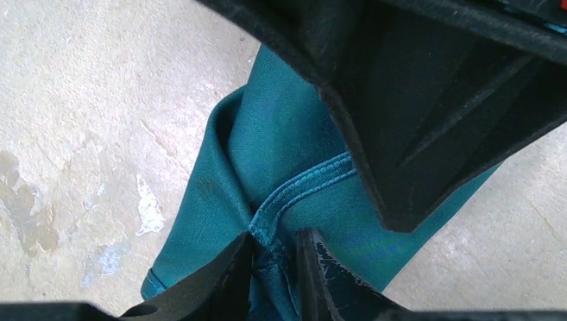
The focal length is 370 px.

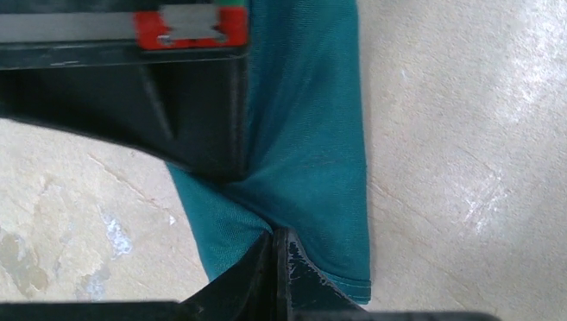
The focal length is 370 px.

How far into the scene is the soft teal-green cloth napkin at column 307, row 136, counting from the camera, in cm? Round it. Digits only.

16

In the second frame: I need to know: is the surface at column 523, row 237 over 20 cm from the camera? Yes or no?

no

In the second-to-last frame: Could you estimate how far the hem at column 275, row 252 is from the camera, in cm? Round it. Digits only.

14

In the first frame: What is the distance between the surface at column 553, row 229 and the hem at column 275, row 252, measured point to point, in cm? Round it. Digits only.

12

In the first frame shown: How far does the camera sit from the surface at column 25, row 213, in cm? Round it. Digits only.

20

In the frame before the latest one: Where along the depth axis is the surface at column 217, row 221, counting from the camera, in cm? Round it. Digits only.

15

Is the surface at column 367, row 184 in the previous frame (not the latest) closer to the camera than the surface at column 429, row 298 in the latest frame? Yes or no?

yes

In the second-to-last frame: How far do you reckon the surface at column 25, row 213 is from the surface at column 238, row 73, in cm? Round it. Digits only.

14

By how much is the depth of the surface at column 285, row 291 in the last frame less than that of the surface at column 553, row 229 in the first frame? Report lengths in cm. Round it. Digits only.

6

